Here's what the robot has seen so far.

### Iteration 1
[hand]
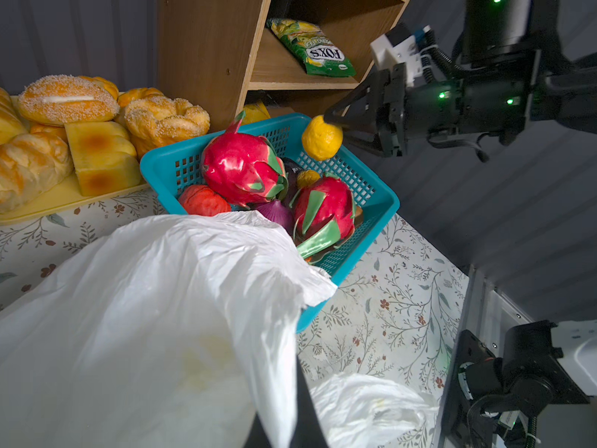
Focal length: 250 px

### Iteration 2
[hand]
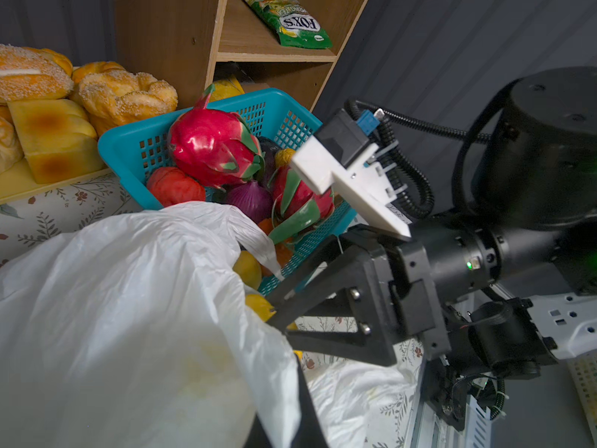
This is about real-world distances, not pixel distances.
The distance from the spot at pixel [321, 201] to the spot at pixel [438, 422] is 13.5 inches.
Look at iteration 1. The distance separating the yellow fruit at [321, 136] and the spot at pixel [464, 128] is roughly 6.4 inches.
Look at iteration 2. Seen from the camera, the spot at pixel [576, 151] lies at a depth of 4.5 inches.
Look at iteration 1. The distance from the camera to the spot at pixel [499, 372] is 15.0 inches.
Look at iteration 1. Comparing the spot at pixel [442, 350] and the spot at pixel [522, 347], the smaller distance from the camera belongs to the spot at pixel [522, 347].
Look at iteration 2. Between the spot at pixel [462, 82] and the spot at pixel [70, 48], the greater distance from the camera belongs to the spot at pixel [462, 82].
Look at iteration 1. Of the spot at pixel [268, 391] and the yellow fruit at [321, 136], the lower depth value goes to the spot at pixel [268, 391].
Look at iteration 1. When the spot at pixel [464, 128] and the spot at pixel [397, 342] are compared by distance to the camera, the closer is the spot at pixel [464, 128].
